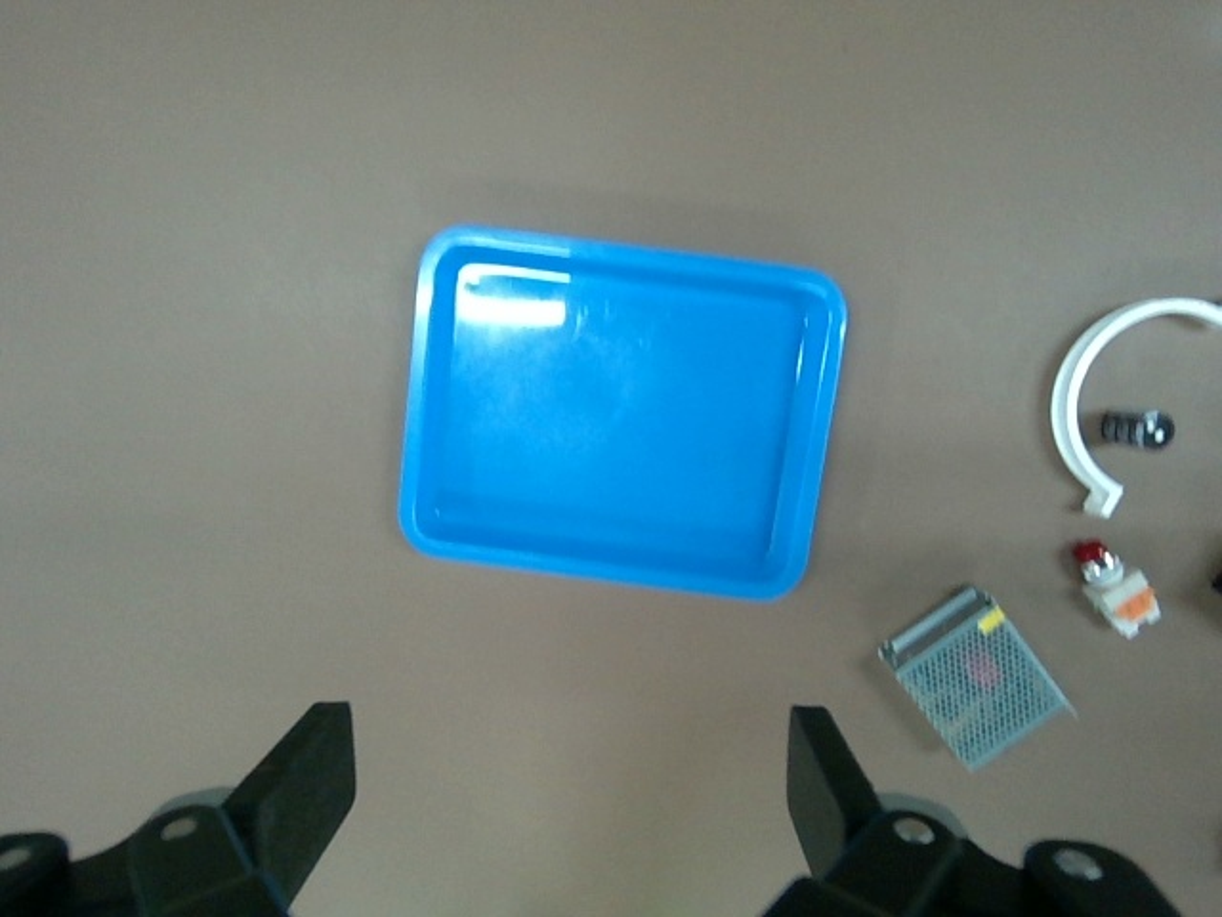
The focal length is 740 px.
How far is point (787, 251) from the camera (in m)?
0.59
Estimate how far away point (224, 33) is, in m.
0.58
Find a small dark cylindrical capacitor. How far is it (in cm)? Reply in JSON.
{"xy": [1135, 428], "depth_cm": 56.6}
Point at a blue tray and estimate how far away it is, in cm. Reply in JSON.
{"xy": [621, 405], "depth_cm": 61.1}
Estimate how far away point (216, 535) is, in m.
0.63
